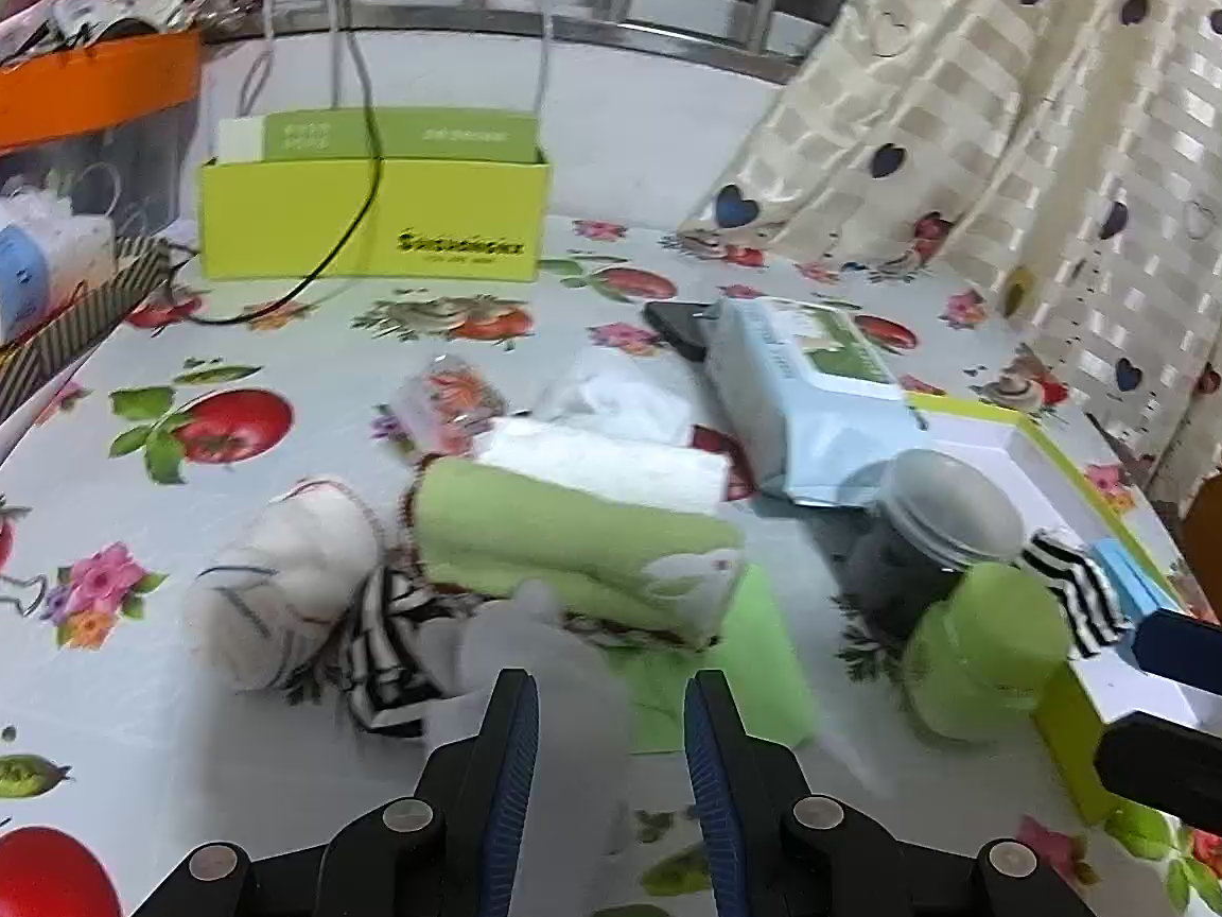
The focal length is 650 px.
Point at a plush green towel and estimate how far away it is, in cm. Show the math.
Location: (488, 528)
Endpoints: (413, 511), (733, 589)
Size in the image = sqrt((733 - 413)**2 + (589 - 511)**2) = 329 px
Physical size ~ 10.8 cm
Distance from the camera = focal length * physical size / size in the image = 650 * 10.8 / 329 = 21.3 cm
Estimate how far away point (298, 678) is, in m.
0.20
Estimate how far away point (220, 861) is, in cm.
6.3
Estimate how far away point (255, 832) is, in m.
0.16
